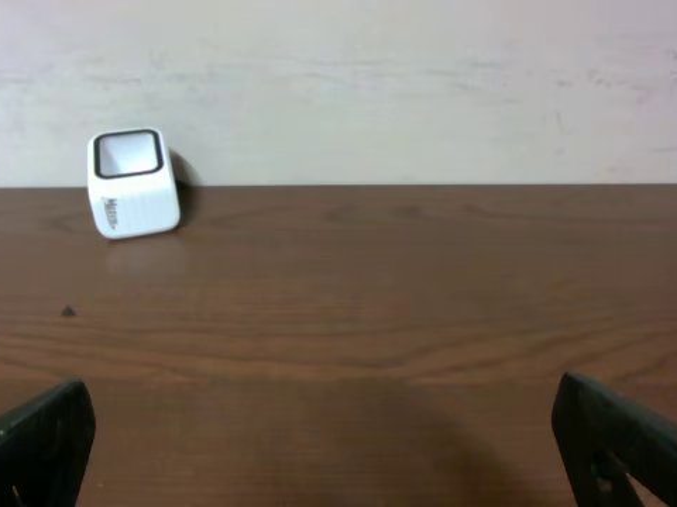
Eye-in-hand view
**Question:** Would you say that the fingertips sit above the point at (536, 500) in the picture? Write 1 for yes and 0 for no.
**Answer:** 1.

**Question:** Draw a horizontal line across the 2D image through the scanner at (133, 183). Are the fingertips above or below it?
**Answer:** In the 2D image, the fingertips are below the scanner at (133, 183).

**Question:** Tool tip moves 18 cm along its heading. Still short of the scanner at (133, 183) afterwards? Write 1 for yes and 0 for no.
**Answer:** 1

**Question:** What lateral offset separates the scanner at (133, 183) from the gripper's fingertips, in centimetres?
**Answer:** Probably 19.1 cm to the left.

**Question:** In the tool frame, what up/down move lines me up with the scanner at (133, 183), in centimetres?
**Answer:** Go 6.0 cm down.

